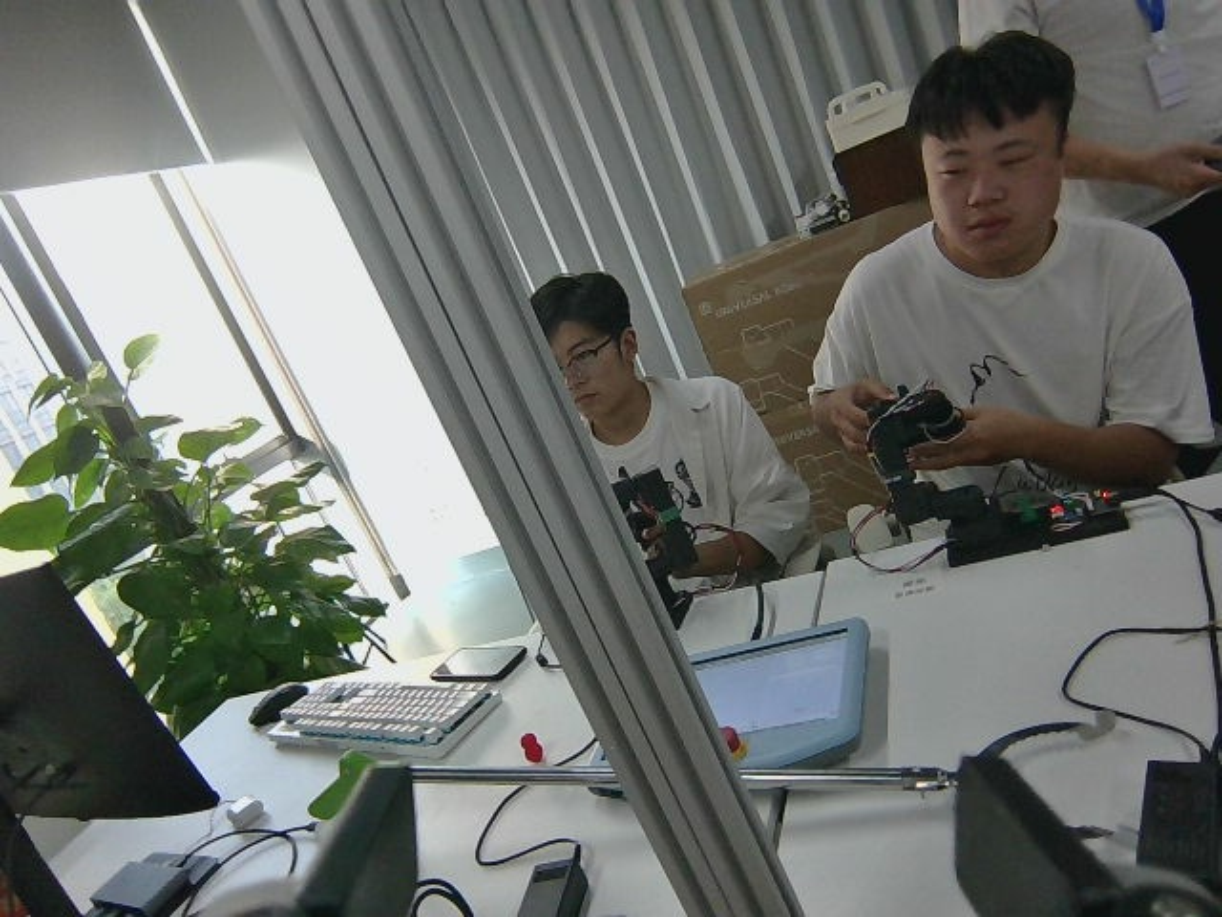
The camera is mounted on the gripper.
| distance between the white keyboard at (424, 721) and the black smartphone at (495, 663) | 16 cm |
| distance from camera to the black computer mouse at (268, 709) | 150 cm |
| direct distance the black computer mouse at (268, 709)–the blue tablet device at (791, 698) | 99 cm |
